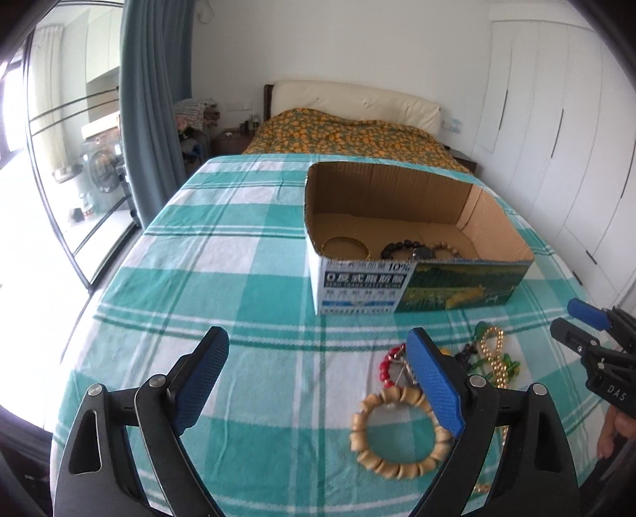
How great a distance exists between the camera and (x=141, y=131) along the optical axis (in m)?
1.12

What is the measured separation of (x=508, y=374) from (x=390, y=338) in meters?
0.15

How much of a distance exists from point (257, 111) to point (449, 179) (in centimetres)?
233.3

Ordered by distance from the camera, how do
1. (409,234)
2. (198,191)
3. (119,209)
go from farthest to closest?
(119,209), (198,191), (409,234)

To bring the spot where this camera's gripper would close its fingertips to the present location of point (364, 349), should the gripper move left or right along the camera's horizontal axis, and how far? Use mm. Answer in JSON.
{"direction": "right", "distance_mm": 48}

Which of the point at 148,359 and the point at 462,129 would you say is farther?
the point at 462,129

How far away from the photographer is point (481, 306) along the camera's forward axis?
0.882ft

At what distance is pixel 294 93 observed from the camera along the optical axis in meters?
1.85

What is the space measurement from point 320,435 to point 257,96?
8.467 feet

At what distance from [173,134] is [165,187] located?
1.345ft

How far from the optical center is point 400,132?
192.8 cm

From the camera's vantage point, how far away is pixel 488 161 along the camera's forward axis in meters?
2.07

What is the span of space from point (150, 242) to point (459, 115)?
9.920 ft

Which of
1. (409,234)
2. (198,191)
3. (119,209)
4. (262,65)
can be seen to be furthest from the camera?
(262,65)

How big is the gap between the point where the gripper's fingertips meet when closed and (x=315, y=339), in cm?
11.2

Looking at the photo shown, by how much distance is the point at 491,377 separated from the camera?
0.19 m

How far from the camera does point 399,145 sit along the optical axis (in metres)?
1.85

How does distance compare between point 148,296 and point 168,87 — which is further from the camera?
point 168,87

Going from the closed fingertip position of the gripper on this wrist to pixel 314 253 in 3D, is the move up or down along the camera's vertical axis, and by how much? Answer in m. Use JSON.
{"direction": "up", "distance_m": 0.044}

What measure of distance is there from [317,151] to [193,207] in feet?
4.60

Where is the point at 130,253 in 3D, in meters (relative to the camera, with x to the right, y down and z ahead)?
(-0.293, -0.015, 0.309)

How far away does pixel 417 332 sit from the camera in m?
0.10

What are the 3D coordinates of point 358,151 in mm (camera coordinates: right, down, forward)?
(312, -822, 1658)

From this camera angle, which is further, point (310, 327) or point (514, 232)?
point (514, 232)

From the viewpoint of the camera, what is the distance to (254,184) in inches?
19.41

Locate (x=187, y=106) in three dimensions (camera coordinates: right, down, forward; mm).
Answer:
(-1178, -1442, 1686)

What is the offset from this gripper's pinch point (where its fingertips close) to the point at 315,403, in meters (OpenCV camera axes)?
(0.000, 0.085, 0.055)
